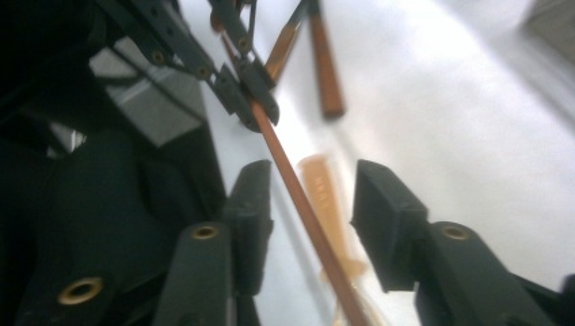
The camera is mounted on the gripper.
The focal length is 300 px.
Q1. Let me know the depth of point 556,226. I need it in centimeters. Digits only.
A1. 15.6

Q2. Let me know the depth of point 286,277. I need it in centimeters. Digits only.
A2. 19.1

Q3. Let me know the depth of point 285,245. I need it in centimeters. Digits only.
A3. 19.9

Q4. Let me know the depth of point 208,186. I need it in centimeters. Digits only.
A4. 29.8

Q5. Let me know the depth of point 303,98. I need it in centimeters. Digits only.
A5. 23.8

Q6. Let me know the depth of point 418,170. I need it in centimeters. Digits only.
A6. 18.9

